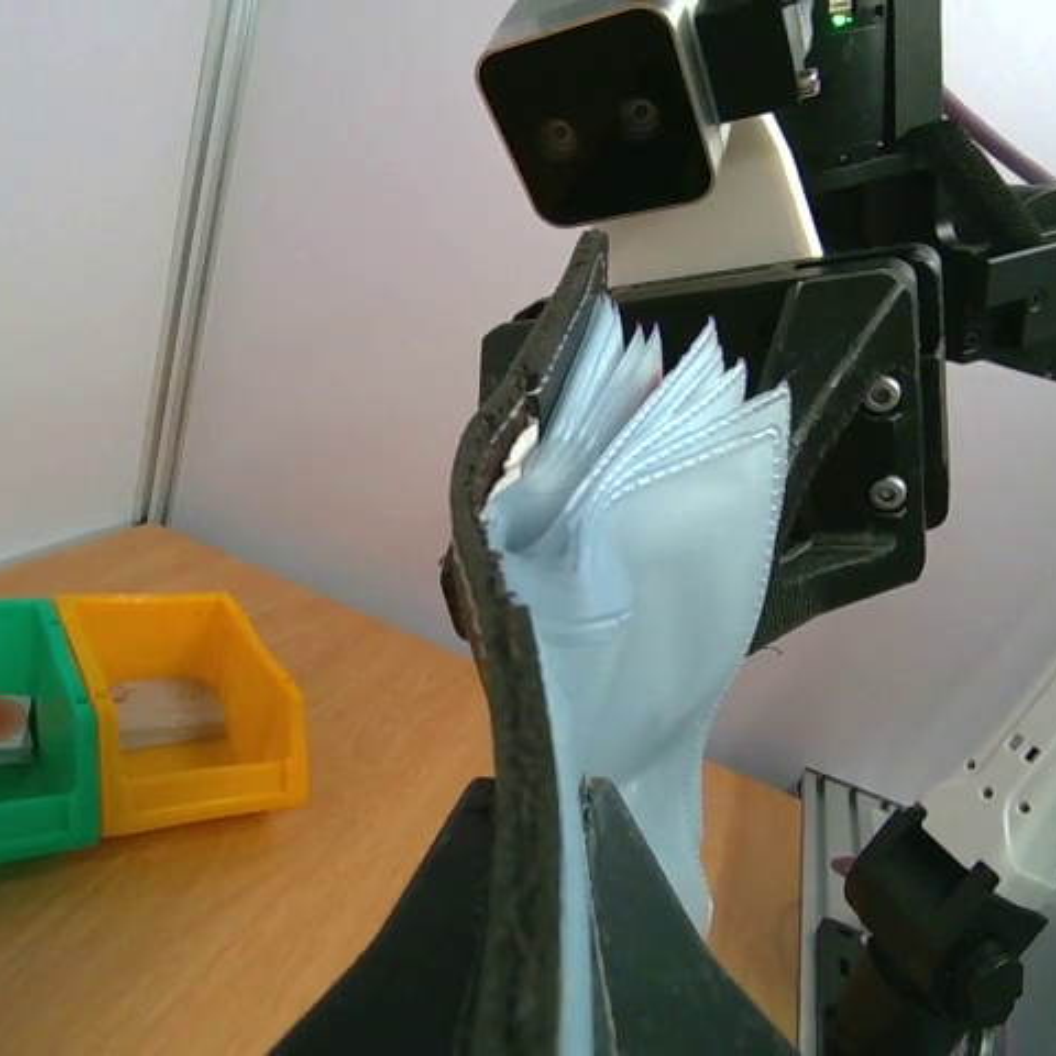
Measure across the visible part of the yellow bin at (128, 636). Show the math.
True span ≈ 11.8 cm
Edges: (98, 714), (294, 682)
Span in the image = √((294 − 98)² + (714 − 682)²) = 199 px
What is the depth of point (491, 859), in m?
0.072
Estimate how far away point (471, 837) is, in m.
0.077
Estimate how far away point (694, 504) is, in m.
0.118
